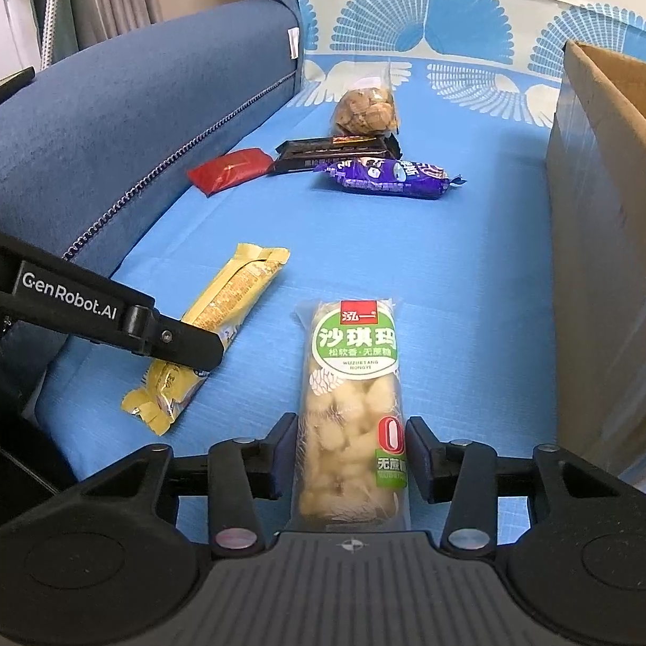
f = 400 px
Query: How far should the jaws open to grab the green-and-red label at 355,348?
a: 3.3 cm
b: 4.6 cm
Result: a
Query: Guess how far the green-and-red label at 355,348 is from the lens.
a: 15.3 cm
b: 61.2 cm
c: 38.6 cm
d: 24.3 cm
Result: a
